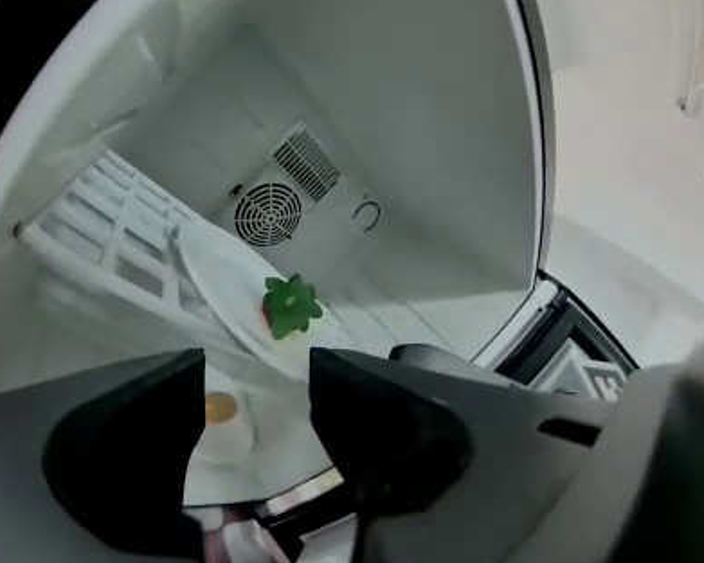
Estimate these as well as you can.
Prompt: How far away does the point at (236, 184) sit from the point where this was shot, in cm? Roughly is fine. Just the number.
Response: 25

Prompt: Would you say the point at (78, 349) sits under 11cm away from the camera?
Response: no

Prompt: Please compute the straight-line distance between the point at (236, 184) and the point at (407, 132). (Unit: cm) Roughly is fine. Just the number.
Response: 17

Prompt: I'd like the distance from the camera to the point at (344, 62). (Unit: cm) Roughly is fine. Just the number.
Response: 16

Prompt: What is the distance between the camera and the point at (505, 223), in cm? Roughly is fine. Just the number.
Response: 22

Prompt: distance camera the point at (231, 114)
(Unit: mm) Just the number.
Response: 202

